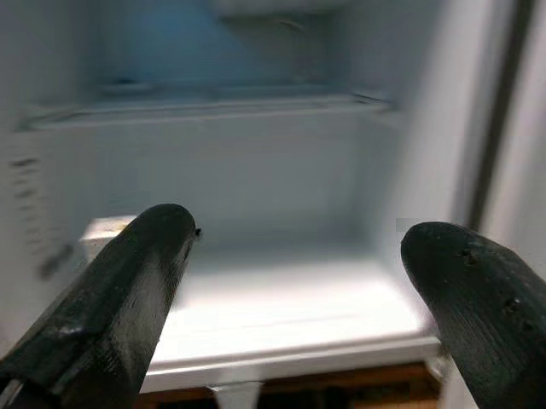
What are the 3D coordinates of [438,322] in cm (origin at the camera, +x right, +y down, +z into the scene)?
(4.2, 3.1, 8.6)

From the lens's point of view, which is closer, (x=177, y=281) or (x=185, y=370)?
(x=177, y=281)

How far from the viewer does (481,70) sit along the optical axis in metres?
0.221

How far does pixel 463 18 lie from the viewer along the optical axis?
0.760 feet

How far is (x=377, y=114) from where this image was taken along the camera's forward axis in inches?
13.98

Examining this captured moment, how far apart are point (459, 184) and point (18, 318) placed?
0.354 metres

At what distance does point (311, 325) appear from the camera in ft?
1.009

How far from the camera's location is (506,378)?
6.4cm

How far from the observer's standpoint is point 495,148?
217 mm

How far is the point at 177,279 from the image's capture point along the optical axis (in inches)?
3.59

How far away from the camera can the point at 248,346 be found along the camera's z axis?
289mm

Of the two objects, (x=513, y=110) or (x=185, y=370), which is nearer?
(x=513, y=110)

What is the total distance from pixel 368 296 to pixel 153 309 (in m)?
0.296

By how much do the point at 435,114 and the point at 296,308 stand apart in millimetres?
208

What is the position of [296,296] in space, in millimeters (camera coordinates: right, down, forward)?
(24, 95, 340)

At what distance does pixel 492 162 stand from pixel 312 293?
0.199 m

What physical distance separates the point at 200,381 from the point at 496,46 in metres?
0.320

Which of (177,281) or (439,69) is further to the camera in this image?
(439,69)

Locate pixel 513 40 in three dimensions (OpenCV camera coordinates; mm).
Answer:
(140, -93, 198)

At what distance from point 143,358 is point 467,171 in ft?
0.786

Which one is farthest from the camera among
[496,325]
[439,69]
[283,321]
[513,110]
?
[283,321]

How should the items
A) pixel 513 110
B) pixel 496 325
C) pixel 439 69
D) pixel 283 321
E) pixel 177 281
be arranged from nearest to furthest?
pixel 496 325, pixel 177 281, pixel 513 110, pixel 439 69, pixel 283 321

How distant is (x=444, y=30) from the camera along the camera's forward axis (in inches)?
9.85
